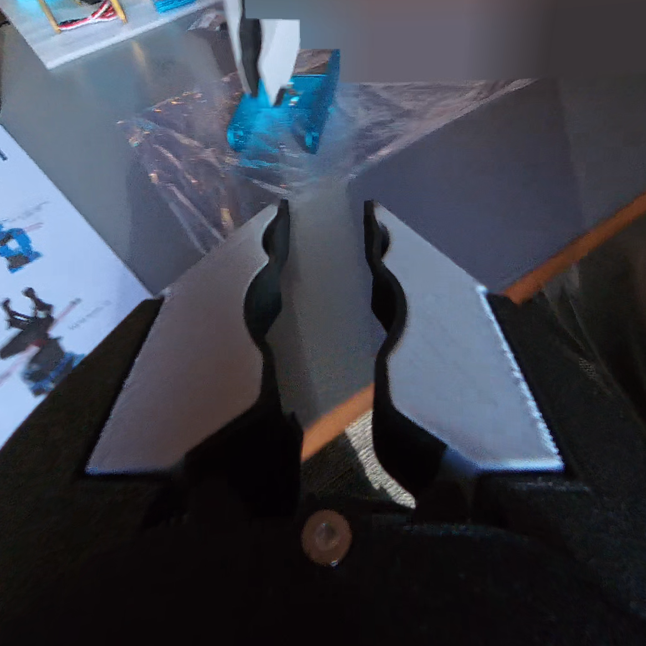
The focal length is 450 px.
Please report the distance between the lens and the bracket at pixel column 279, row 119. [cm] 31cm
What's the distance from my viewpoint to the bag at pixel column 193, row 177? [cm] 29cm
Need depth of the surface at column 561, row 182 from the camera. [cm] 25cm
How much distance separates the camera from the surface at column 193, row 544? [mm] 56mm
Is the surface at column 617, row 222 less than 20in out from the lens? yes
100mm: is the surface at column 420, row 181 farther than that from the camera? yes
